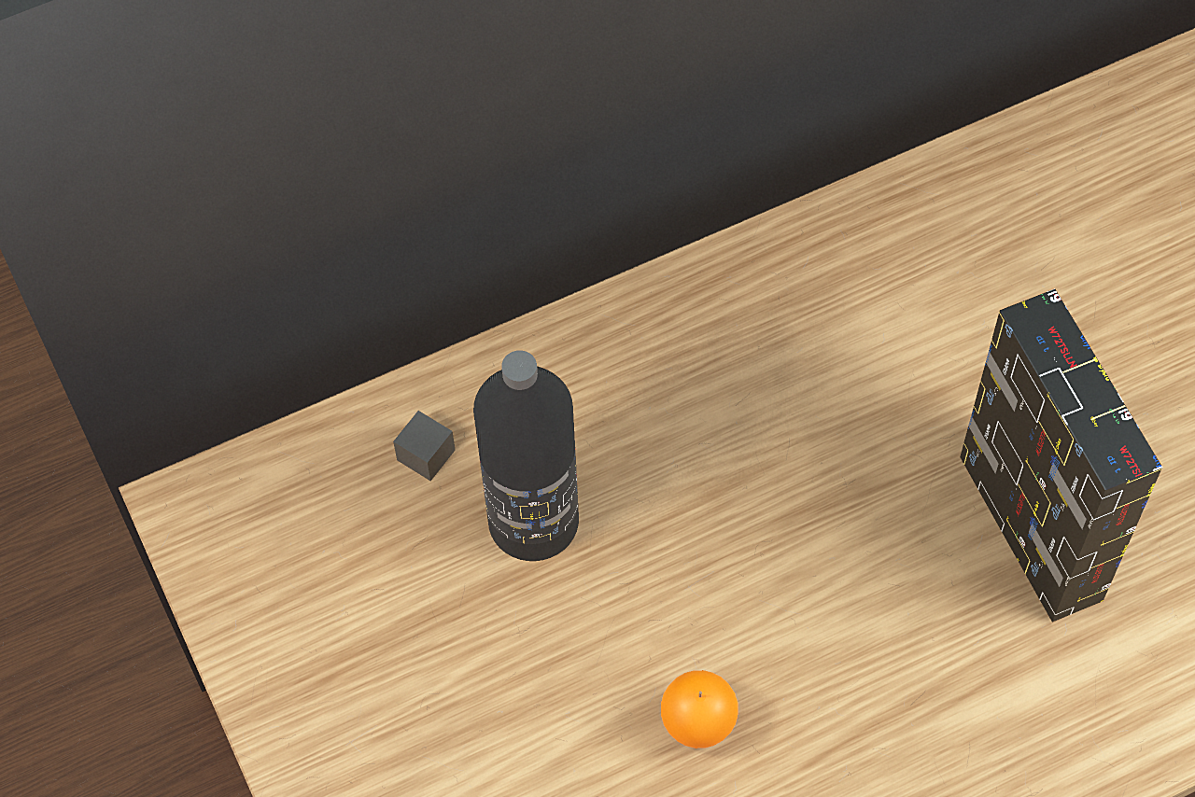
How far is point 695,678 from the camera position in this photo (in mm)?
2147

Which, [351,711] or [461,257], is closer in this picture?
[351,711]

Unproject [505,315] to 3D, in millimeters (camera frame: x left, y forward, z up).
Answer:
(102, 2637, 92)

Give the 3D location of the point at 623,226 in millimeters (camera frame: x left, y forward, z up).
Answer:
(-28, 2592, 189)

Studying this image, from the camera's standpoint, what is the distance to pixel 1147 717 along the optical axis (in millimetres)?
2188

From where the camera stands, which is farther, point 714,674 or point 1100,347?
point 1100,347

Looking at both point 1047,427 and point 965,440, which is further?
point 965,440

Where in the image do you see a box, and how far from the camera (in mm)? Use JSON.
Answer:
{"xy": [1057, 455], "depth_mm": 2057}

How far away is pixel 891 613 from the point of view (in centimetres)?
224.0

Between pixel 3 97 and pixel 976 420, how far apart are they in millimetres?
931

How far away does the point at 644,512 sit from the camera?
7.524 feet

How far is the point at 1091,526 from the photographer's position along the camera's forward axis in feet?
6.705

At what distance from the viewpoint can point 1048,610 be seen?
2.229 meters

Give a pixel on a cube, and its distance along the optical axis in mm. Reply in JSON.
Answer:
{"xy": [424, 445], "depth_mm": 2285}

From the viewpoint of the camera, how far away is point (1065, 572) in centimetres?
214.6

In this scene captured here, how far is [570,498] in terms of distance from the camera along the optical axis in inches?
86.64

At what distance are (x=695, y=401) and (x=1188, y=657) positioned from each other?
53.3cm

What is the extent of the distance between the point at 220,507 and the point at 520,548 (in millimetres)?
301

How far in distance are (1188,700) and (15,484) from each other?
67.42 inches
